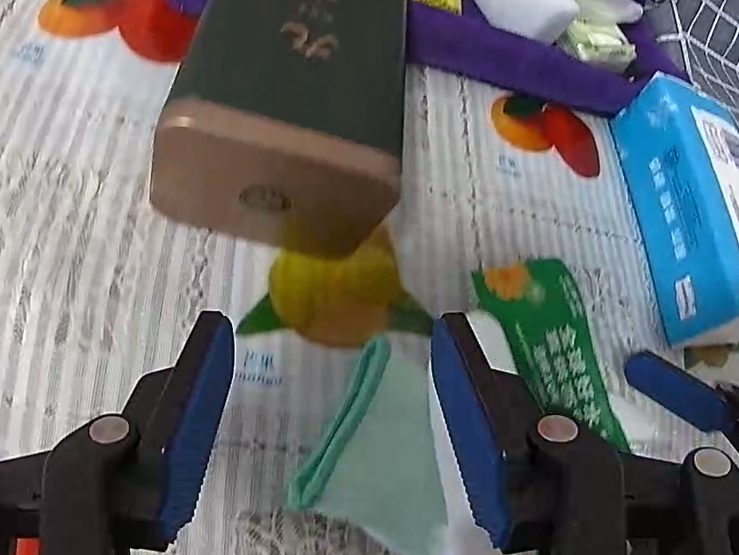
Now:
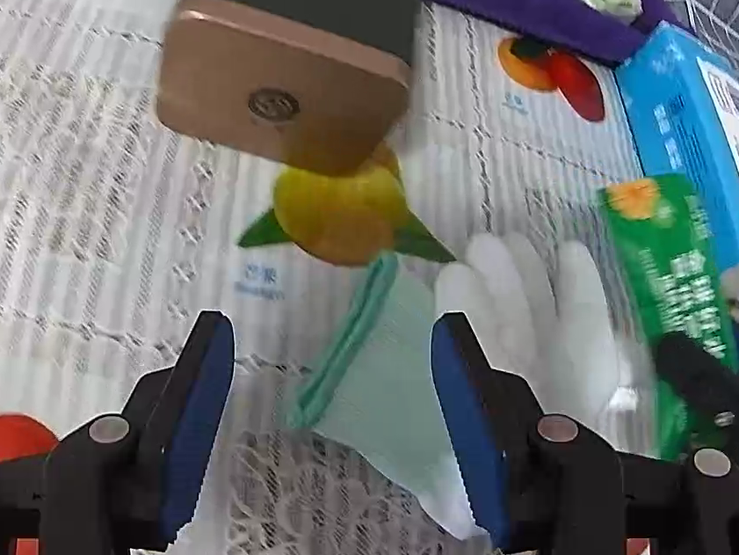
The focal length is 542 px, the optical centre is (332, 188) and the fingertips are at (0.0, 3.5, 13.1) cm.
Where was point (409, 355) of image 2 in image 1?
[404, 427]
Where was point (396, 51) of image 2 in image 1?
[383, 144]
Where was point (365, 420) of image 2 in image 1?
[362, 494]
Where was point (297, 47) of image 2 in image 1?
[284, 152]
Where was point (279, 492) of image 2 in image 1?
out of view
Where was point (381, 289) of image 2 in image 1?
[376, 371]
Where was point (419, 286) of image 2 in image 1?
[412, 365]
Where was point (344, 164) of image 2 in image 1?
[337, 248]
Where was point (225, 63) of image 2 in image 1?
[214, 167]
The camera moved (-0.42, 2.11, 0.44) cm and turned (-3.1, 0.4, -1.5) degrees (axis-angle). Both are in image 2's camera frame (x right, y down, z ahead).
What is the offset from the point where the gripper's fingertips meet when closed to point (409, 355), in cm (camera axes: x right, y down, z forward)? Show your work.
In image 1: (404, 427)
Lens distortion: too large to triangulate
Depth ≈ 17.8 cm
Right of the camera ≈ 2.6 cm
Down from the camera ≈ 5.7 cm
Offset = (right, down, depth) - fingertips = (2.6, 5.7, 17.8) - (0.0, 3.5, 13.1) = (2.6, 2.2, 4.7) cm
Between the fingers? no
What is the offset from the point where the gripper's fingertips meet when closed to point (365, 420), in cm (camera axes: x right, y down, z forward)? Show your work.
In image 1: (362, 494)
Lens distortion: too large to triangulate
Depth ≈ 16.5 cm
Right of the camera ≈ 1.1 cm
Down from the camera ≈ 7.6 cm
Offset = (right, down, depth) - fingertips = (1.1, 7.6, 16.5) - (0.0, 3.5, 13.1) = (1.1, 4.1, 3.4) cm
Between the fingers? no
